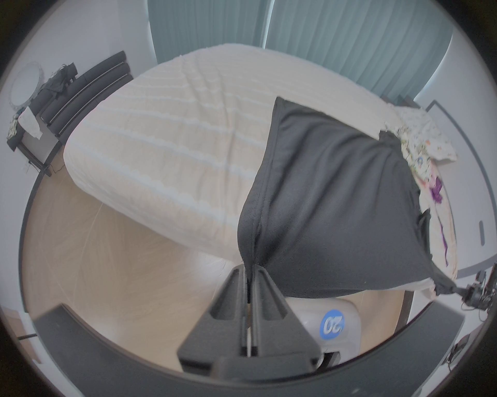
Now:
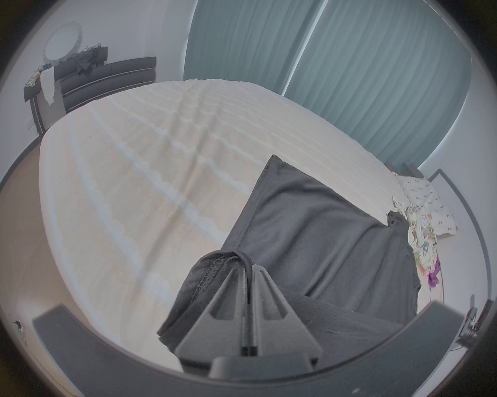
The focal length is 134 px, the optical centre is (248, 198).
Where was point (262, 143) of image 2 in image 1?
[264, 92]
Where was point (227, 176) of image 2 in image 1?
[250, 115]
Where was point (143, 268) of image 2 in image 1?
[224, 166]
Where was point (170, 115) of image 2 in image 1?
[186, 88]
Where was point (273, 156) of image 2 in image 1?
[277, 97]
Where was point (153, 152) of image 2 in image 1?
[193, 113]
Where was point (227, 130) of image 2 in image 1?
[235, 88]
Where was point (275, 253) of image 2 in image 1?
[293, 146]
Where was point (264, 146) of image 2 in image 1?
[266, 94]
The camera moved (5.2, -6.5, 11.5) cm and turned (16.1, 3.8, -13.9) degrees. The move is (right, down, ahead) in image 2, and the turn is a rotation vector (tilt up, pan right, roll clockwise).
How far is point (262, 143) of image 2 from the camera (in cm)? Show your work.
Same point in image 1: (264, 92)
Lens distortion: too large to triangulate
Depth ≈ 29.2 cm
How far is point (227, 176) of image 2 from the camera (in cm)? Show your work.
Same point in image 1: (250, 115)
Lens distortion: too large to triangulate
Depth ≈ 19.7 cm
